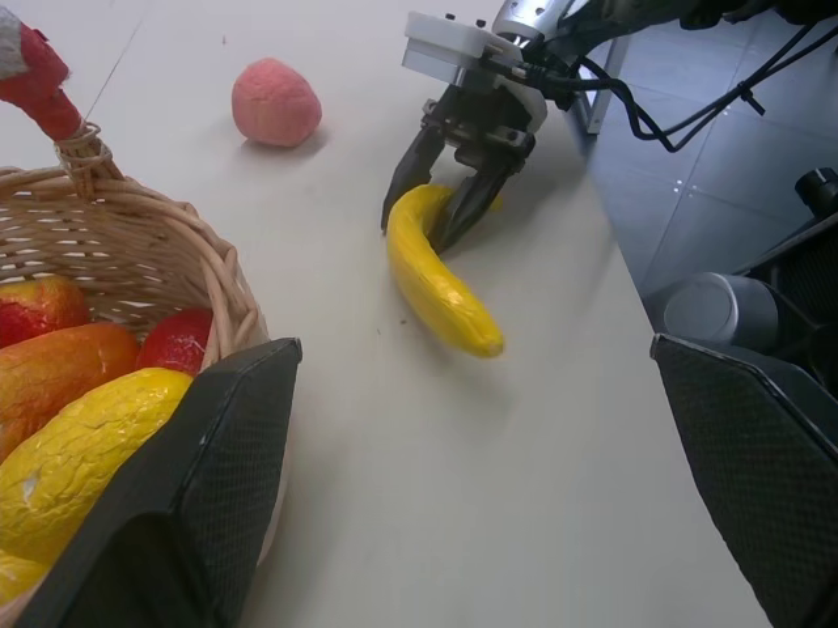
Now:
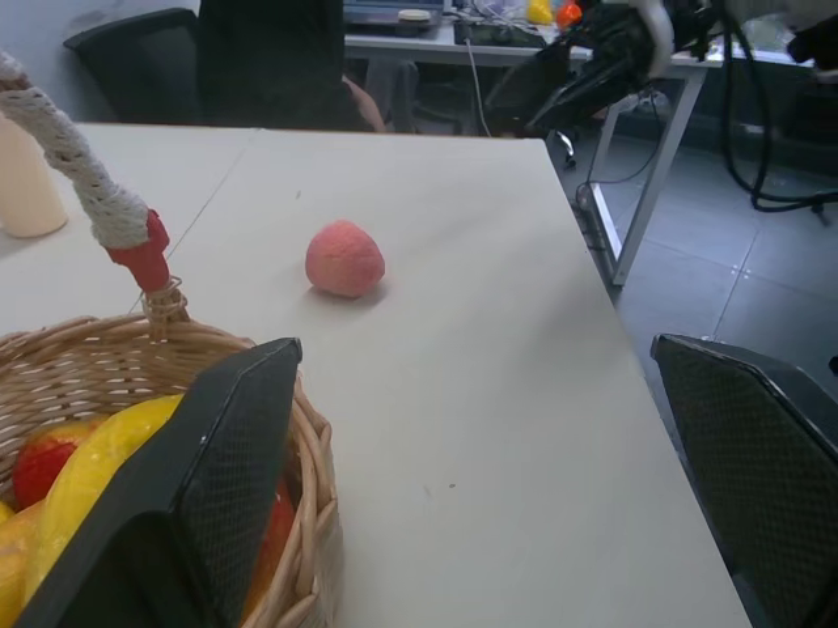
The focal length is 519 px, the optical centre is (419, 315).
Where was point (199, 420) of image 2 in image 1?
on the gripper
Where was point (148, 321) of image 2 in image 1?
[69, 176]
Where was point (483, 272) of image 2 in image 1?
hidden
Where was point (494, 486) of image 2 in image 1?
hidden
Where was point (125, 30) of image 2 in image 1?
out of view
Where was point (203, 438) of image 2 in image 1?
on the gripper
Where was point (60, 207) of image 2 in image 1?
out of view
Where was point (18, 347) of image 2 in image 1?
out of view
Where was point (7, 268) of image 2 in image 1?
out of view
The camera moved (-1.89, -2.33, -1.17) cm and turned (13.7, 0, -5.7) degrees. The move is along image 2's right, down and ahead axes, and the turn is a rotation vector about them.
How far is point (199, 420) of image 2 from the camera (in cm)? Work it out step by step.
Match in image 1: it moves with the camera, so can't triangulate
Estimated depth ~ 6.6 cm
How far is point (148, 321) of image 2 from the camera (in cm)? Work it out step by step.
Match in image 1: (69, 176)
Lens distortion: small
Corrected for the turn = (69, 176) rotated by (-13.7, 0, 5.7) degrees = (92, 271)
Shift in x = 92 - 148 = -56 px
Pixels from centre = 92 - 419 = -327 px
Depth = (focal length * move right - pixels from centre * move ahead) / shift = (519 * (-1.89) - (-327) * (-1.17)) / (-56) = (-980.91 - 382.59) / (-56) = -1363.5 / (-56) = 24.3 cm
